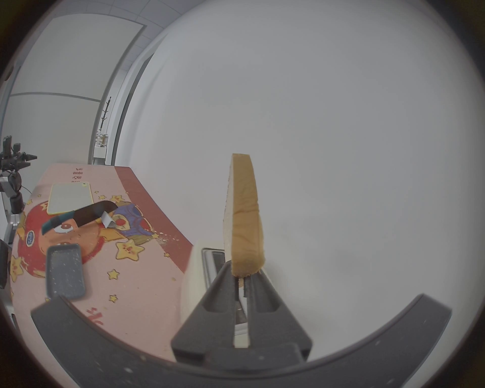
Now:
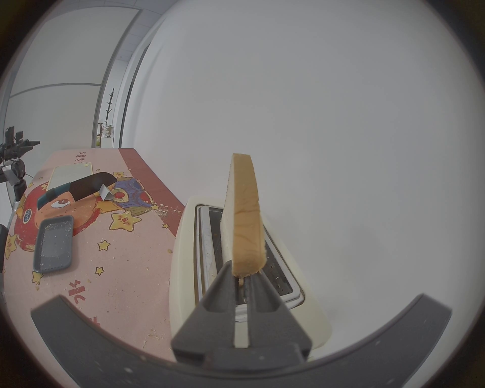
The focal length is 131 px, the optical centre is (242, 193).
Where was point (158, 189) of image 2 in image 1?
[156, 215]
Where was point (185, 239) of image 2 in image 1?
[200, 282]
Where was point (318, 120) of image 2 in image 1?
[302, 178]
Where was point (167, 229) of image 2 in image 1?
[168, 258]
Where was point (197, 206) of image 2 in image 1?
[202, 249]
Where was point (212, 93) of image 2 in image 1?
[210, 135]
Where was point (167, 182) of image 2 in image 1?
[164, 209]
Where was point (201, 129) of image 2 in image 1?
[200, 168]
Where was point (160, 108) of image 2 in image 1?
[159, 135]
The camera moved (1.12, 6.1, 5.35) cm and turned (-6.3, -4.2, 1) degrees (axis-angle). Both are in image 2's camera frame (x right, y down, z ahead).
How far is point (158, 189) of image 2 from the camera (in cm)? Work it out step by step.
Match in image 1: (156, 215)
Lens distortion: too large to triangulate
Depth: about 45.7 cm
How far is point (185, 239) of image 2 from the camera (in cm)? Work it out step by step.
Match in image 1: (200, 282)
Lens distortion: too large to triangulate
Depth: about 11.8 cm
